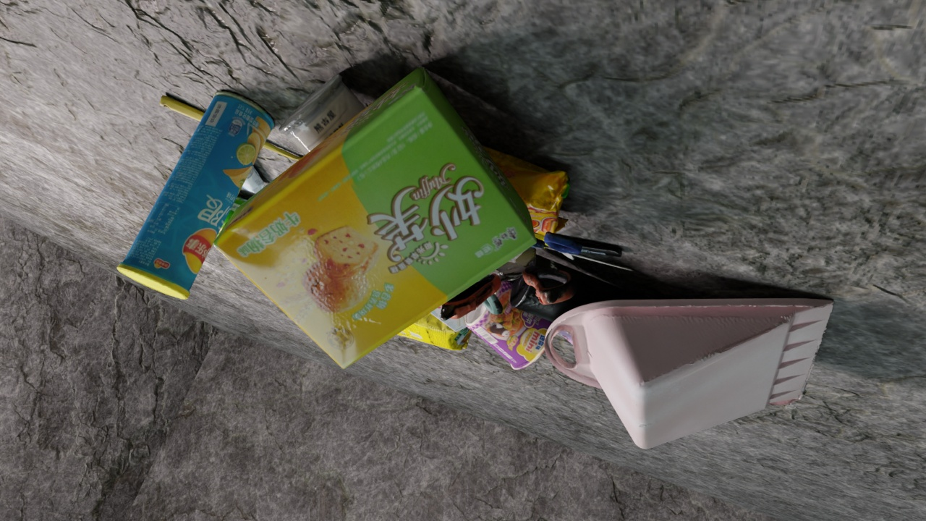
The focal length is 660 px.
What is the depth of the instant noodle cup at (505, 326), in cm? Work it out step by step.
Opposite edges: (482, 304), (538, 358)
Real size across the view ~ 11.0 cm
Size in pixels = sqrt((538 - 482)**2 + (358 - 304)**2) = 78 px
Depth = focal length * real size / size in pixels = 660 * 11.0 / 78 = 93.1 cm
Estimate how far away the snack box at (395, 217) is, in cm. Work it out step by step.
Opposite edges: (273, 302), (478, 141)
Real size across the view ~ 21.4 cm
Size in pixels = sqrt((478 - 273)**2 + (302 - 141)**2) = 261 px
Depth = focal length * real size / size in pixels = 660 * 21.4 / 261 = 54.1 cm
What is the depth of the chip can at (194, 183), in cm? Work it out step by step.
Opposite edges: (244, 98), (149, 288)
Real size across the view ~ 22.0 cm
Size in pixels = sqrt((244 - 149)**2 + (288 - 98)**2) = 212 px
Depth = focal length * real size / size in pixels = 660 * 22.0 / 212 = 68.5 cm
